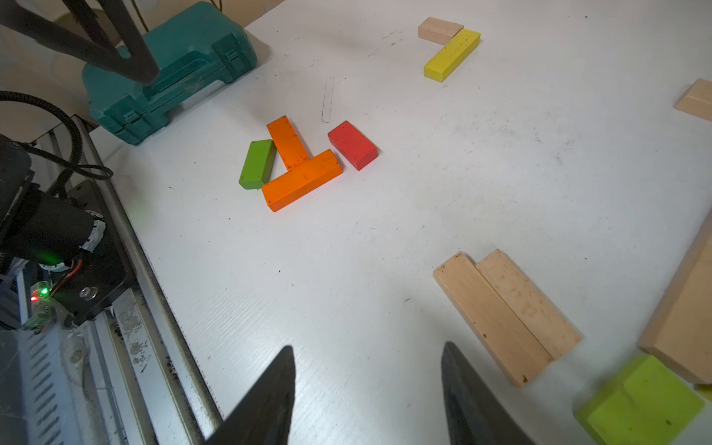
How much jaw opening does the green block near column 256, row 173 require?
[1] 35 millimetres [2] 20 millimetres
1
